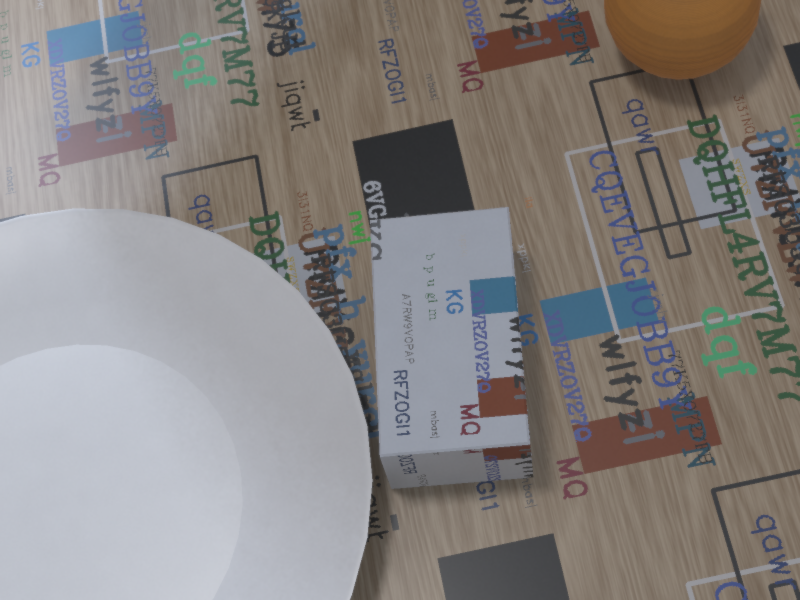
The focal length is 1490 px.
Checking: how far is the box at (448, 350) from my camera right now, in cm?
It's about 57.3 centimeters away.
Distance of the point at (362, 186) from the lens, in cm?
Around 65.4 centimeters.
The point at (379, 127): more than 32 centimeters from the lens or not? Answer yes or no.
Yes.
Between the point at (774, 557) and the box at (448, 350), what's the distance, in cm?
Roughly 14.5 centimeters.
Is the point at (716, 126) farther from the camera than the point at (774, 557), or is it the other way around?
The point at (716, 126) is the farther one.
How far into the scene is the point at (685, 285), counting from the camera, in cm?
Somewhere near 61.5 centimeters.
